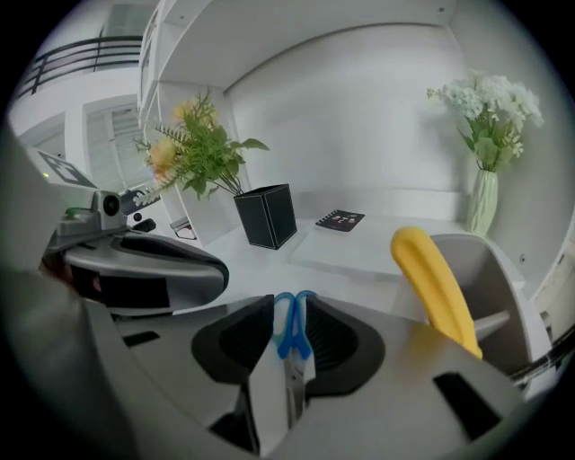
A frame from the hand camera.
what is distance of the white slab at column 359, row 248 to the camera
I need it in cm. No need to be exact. 20
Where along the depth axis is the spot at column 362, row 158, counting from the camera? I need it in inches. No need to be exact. 11
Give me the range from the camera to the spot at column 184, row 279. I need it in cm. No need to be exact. 6
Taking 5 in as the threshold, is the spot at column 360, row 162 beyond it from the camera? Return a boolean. true
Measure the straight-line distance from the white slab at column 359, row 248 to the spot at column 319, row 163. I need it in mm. 251
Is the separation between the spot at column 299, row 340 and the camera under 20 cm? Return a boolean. true
